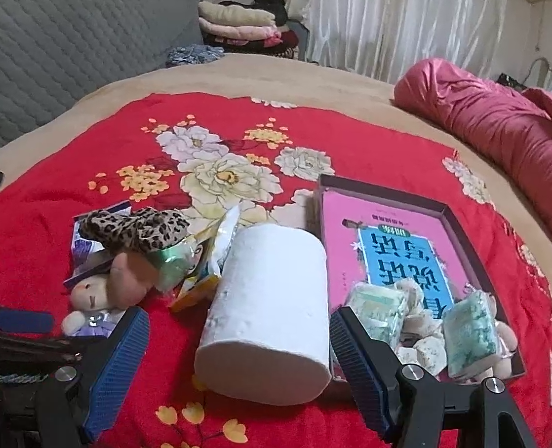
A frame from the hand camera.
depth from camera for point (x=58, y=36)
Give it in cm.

56.9 cm.

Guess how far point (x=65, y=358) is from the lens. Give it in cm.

11.2 cm.

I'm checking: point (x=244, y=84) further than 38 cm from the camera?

Yes.

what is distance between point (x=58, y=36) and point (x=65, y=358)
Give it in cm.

90.2 cm.

